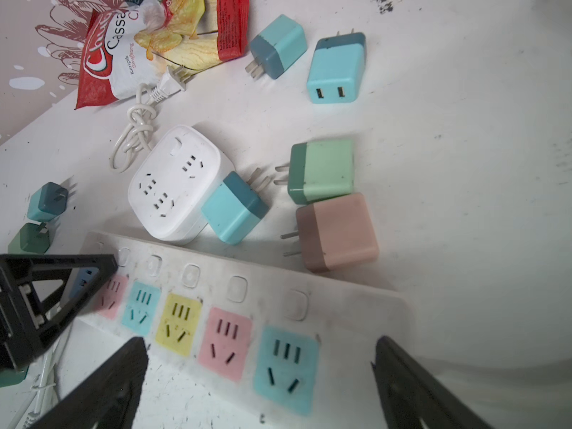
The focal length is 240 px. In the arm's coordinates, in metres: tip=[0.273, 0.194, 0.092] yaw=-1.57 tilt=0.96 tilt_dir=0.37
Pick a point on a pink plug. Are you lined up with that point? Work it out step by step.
Pink plug: at (337, 231)
Going straight down, the gripper lands at: (296, 340)
Offset right in the image ≈ 0.027 m
Offset up in the image ≈ 0.057 m
Image right, in the arm's axes = (cos(yaw), sin(yaw)) = (cos(-1.57), sin(-1.57)) = (0.001, -1.000)
Image up, in the arm's axes = (-sin(yaw), cos(yaw)) = (1.000, 0.001)
Move = offset right * image right + offset up * image up = 0.027 * (0.001, -1.000) + 0.057 * (1.000, 0.001) = (0.057, -0.027) m
Goal = tip + move = (0.273, 0.194) + (0.057, -0.027) = (0.330, 0.167) m
Length of the move = sqrt(0.057^2 + (-0.027)^2) = 0.063 m
Lined up (within 0.02 m)? 0.063 >= 0.02, so no
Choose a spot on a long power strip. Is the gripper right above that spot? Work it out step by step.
Long power strip: at (345, 315)
Going straight down, the gripper lands at: (296, 340)
Offset right in the image ≈ 0.027 m
Offset up in the image ≈ 0.011 m
Image right, in the arm's axes = (cos(yaw), sin(yaw)) = (cos(-1.57), sin(-1.57)) = (0.001, -1.000)
Image up, in the arm's axes = (-sin(yaw), cos(yaw)) = (1.000, 0.001)
Move = offset right * image right + offset up * image up = 0.027 * (0.001, -1.000) + 0.011 * (1.000, 0.001) = (0.011, -0.027) m
Goal = tip + move = (0.273, 0.194) + (0.011, -0.027) = (0.284, 0.167) m
Length of the move = sqrt(0.011^2 + (-0.027)^2) = 0.029 m
Lined up (within 0.02 m)? 0.029 >= 0.02, so no
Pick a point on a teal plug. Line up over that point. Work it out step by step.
Teal plug: at (233, 210)
Going straight down, the gripper lands at: (296, 340)
Offset right in the image ≈ -0.048 m
Offset up in the image ≈ 0.084 m
Image right, in the arm's axes = (cos(yaw), sin(yaw)) = (cos(-1.57), sin(-1.57)) = (0.001, -1.000)
Image up, in the arm's axes = (-sin(yaw), cos(yaw)) = (1.000, 0.001)
Move = offset right * image right + offset up * image up = -0.048 * (0.001, -1.000) + 0.084 * (1.000, 0.001) = (0.084, 0.048) m
Goal = tip + move = (0.273, 0.194) + (0.084, 0.048) = (0.357, 0.242) m
Length of the move = sqrt(0.084^2 + 0.048^2) = 0.097 m
Already lined up (within 0.02 m)? 0.097 >= 0.02, so no
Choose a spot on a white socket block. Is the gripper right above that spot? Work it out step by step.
White socket block: at (174, 186)
Going straight down, the gripper lands at: (296, 340)
Offset right in the image ≈ -0.110 m
Offset up in the image ≈ 0.117 m
Image right, in the arm's axes = (cos(yaw), sin(yaw)) = (cos(-1.57), sin(-1.57)) = (0.001, -1.000)
Image up, in the arm's axes = (-sin(yaw), cos(yaw)) = (1.000, 0.001)
Move = offset right * image right + offset up * image up = -0.110 * (0.001, -1.000) + 0.117 * (1.000, 0.001) = (0.117, 0.110) m
Goal = tip + move = (0.273, 0.194) + (0.117, 0.110) = (0.390, 0.304) m
Length of the move = sqrt(0.117^2 + 0.110^2) = 0.161 m
Lined up (within 0.02 m)? 0.161 >= 0.02, so no
